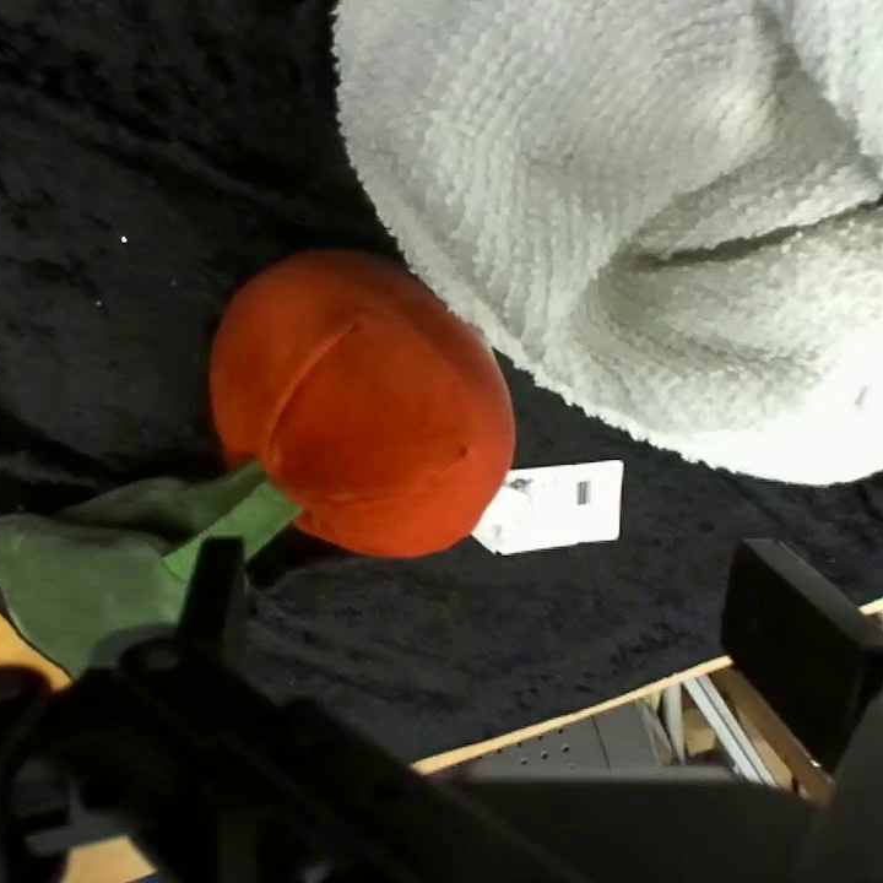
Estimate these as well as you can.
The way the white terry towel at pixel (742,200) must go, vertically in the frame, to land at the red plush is down.
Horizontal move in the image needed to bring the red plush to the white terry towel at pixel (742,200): right.
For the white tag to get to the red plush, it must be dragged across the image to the left.
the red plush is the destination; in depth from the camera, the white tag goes closer
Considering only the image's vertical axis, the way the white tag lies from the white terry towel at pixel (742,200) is down.
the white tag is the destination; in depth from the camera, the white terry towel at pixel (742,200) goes farther
